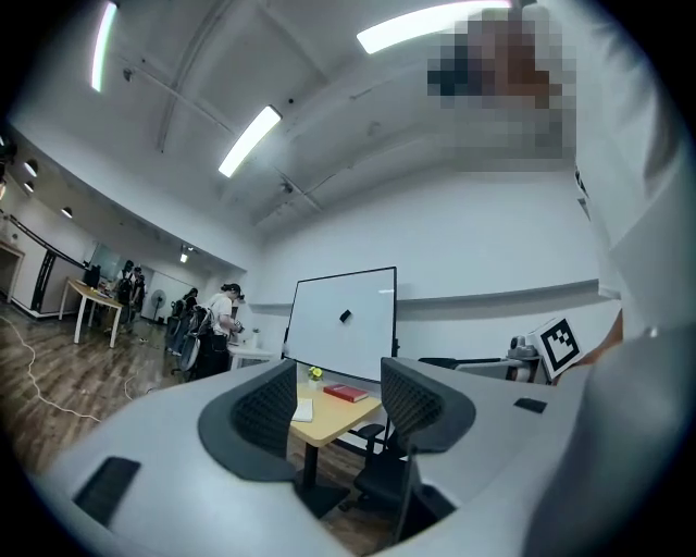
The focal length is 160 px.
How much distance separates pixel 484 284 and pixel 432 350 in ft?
2.160

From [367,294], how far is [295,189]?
1.961 meters

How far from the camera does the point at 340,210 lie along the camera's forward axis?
94.07 inches

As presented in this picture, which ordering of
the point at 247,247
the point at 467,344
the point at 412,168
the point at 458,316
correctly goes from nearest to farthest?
the point at 467,344
the point at 458,316
the point at 412,168
the point at 247,247

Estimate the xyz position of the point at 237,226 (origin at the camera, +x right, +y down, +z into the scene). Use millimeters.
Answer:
(-2317, -1128, 3087)

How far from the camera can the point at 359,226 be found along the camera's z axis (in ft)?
6.645

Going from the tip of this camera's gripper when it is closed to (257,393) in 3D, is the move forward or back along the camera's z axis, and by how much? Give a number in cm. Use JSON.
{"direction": "back", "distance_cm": 4.1}

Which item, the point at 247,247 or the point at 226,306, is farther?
the point at 247,247

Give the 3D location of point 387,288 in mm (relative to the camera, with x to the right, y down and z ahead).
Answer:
(344, 80, 1304)

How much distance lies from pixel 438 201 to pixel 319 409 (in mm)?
2010

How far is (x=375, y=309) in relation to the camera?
129.7 centimetres

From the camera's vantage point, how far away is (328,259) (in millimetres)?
2117

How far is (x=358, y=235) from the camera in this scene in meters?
1.969

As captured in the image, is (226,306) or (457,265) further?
(226,306)

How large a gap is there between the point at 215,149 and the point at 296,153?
4.892 ft

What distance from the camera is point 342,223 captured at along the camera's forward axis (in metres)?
2.249

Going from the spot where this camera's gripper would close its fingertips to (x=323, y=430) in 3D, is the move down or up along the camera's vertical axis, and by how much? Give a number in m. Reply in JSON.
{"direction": "down", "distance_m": 0.547}

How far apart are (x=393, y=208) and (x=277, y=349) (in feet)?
8.197

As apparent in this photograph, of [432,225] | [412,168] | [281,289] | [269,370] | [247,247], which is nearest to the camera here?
[269,370]

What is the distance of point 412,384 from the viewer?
0.250 feet

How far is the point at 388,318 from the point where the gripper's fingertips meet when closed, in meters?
1.171

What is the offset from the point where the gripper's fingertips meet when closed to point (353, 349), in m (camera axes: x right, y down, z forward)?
(0.063, 0.520, 1.155)

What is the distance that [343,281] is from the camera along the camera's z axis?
1602 mm

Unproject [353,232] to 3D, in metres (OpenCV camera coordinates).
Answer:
(0.112, -0.597, 2.041)

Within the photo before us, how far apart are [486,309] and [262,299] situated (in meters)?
3.129

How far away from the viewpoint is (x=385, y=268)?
4.556 ft

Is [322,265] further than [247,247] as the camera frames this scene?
No
